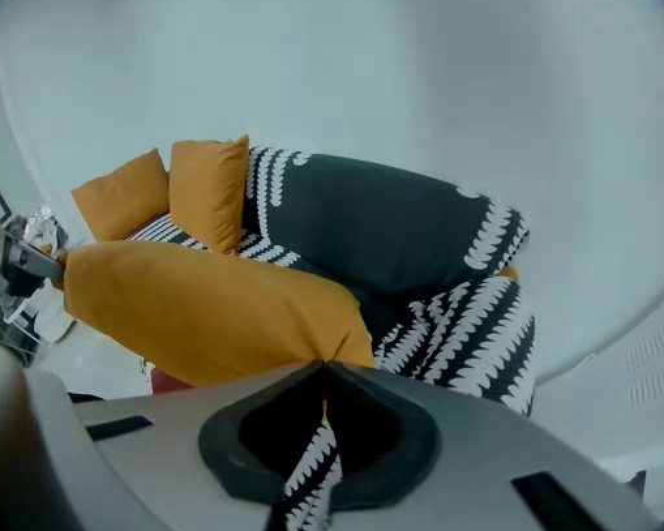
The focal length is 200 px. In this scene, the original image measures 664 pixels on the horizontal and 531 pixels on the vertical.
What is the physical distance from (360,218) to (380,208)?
5.2cm

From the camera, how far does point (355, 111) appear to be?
367 mm

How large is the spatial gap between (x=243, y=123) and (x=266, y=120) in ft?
0.437

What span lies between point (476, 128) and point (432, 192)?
0.145 m

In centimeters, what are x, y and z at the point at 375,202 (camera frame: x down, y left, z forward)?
(-13.5, -9.3, 40.9)

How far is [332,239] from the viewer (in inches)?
19.91

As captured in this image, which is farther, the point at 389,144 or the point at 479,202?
the point at 389,144

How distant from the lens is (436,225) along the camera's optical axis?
0.355 meters

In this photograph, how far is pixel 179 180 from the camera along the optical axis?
2.006 ft

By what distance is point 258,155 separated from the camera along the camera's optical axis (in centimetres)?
54.6

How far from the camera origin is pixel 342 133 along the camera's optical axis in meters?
0.416

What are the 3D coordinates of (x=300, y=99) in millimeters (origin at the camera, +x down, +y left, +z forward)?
(-422, 77, 410)

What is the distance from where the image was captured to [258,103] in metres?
0.478

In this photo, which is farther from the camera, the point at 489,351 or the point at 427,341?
the point at 427,341

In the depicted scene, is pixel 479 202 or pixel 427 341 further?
pixel 427 341

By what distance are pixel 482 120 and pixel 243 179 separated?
0.599 meters

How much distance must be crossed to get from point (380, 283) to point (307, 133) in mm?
437

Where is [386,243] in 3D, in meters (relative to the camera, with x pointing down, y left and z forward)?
(-0.049, -0.120, 0.424)

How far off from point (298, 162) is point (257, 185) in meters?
0.179

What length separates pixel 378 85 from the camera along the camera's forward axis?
1.002 feet

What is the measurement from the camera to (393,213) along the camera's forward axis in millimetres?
395

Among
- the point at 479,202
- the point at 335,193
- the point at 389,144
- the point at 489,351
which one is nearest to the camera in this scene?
the point at 489,351

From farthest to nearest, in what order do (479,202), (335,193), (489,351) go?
(335,193) > (479,202) > (489,351)
